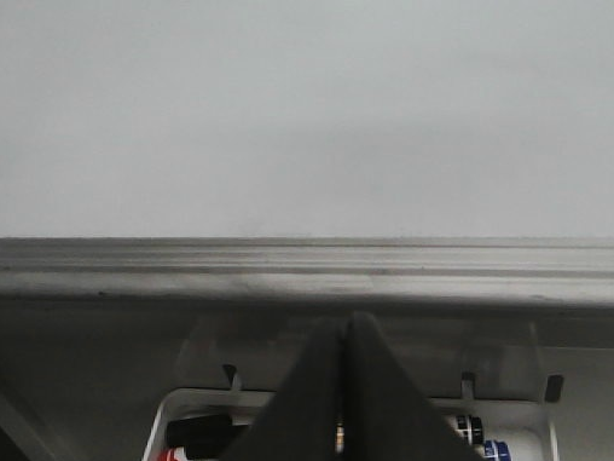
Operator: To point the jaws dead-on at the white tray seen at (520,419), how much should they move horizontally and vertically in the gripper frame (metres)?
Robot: It's 0.089 metres to the right and 0.141 metres down.
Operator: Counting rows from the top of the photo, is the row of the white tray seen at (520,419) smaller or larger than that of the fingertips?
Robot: The row number is larger for the white tray seen at (520,419).
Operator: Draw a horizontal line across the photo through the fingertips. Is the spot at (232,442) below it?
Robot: Yes.
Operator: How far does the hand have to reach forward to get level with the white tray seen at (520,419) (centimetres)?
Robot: Approximately 14.6 centimetres.
